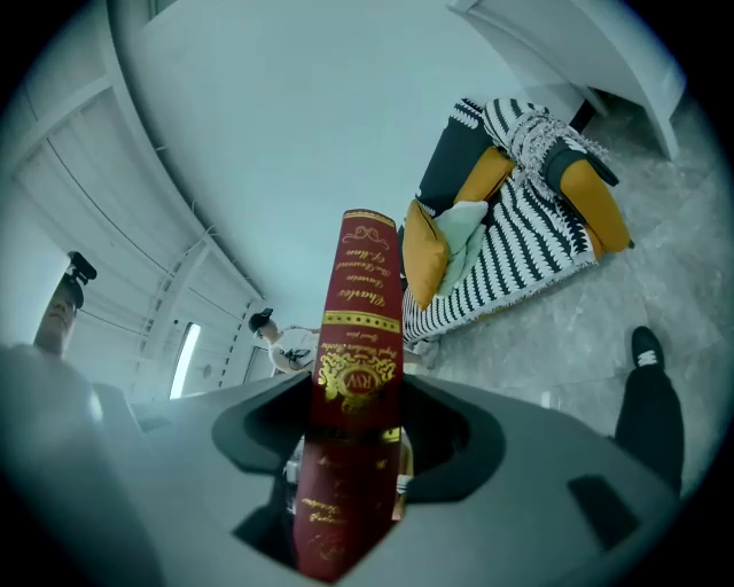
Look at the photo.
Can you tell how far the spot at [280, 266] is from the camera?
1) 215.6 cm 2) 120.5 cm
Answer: 1) 215.6 cm
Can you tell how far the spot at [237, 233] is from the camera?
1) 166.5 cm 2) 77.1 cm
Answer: 1) 166.5 cm
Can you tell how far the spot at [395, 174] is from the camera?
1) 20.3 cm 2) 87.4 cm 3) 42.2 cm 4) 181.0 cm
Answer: 2) 87.4 cm
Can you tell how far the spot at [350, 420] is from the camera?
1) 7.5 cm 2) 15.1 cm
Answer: 1) 7.5 cm
